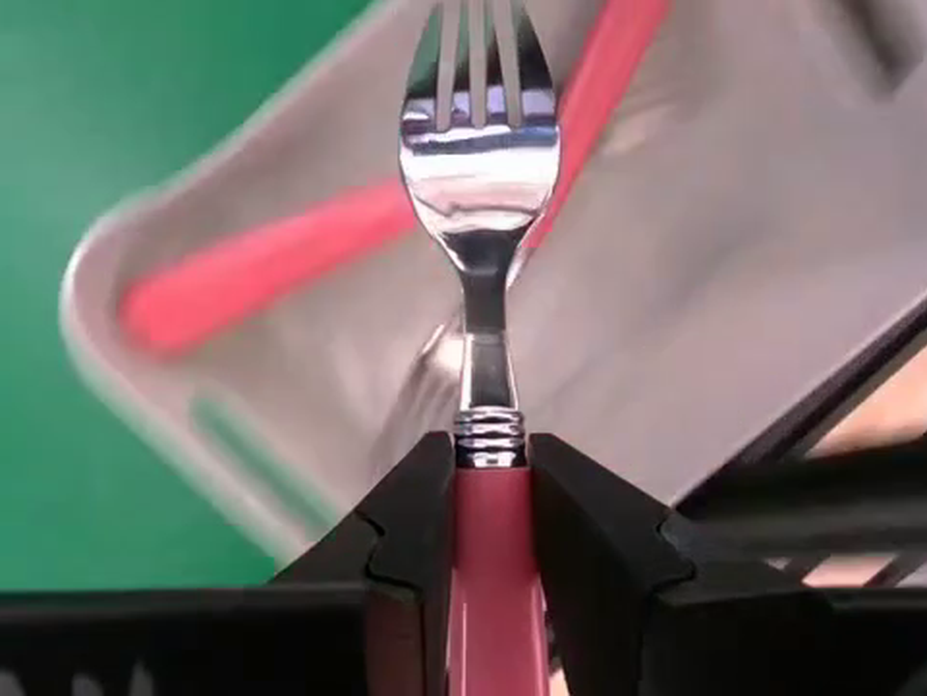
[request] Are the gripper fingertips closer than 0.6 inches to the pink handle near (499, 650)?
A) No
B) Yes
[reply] A
